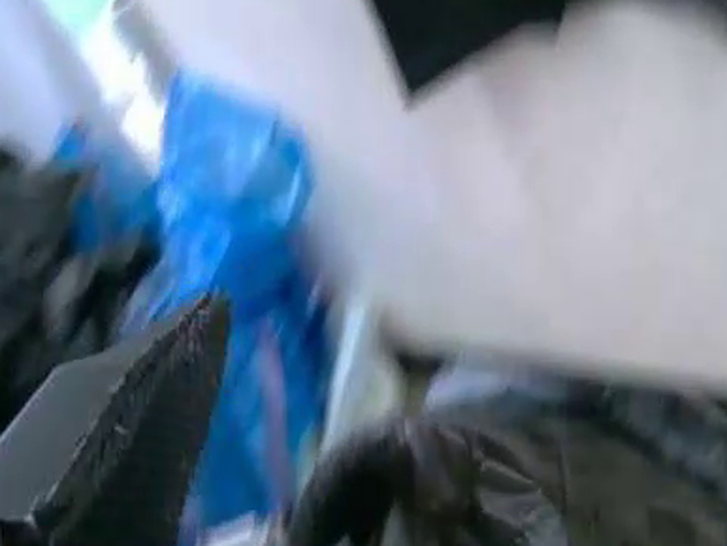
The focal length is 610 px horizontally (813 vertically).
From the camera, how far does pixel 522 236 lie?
63.6 centimetres

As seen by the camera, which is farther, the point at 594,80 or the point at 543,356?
the point at 543,356

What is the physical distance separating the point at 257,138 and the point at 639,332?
0.468 m

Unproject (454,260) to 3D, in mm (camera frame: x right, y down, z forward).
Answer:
(110, -11, 731)

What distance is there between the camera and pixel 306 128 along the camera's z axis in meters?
0.743

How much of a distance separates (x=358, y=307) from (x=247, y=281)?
6.65 inches

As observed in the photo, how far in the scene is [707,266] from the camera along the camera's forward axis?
20.60 inches

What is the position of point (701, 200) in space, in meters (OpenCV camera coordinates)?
(0.281, -0.046, 0.487)

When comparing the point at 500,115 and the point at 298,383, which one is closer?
the point at 500,115

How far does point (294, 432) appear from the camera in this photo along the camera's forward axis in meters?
0.791

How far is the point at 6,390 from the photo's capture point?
0.801 metres

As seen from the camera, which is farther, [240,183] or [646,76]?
[240,183]

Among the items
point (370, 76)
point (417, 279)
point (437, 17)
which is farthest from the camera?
point (417, 279)

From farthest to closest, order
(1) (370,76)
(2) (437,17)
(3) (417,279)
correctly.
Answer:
(3) (417,279)
(1) (370,76)
(2) (437,17)

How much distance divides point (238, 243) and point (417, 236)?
21.4cm

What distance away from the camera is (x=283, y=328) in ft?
2.693

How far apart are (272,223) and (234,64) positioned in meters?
0.147

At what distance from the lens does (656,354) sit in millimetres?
627

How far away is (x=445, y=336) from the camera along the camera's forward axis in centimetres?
84.6

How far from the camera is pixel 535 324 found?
0.716 meters

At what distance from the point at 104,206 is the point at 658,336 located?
2.779 feet

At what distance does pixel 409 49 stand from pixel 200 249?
37.7 cm

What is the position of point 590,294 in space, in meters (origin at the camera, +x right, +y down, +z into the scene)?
(0.240, 0.017, 0.629)
